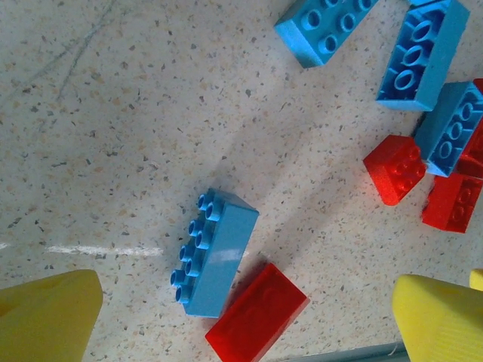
> To spot the red lego at 453,195 near the beginning of an edge-to-edge sweep of the photo, should the sweep begin at the right or left edge?
right
> In top-left-origin pixel coordinates, is the y of the red plastic brick at 272,302 minus the y of the red lego at 453,195 negative or positive?
positive
> An arm moving in from the image's left side grabs the first object it reaches horizontally. Which is it, the red lego at 453,195 or the long blue brick at 220,233?
the long blue brick
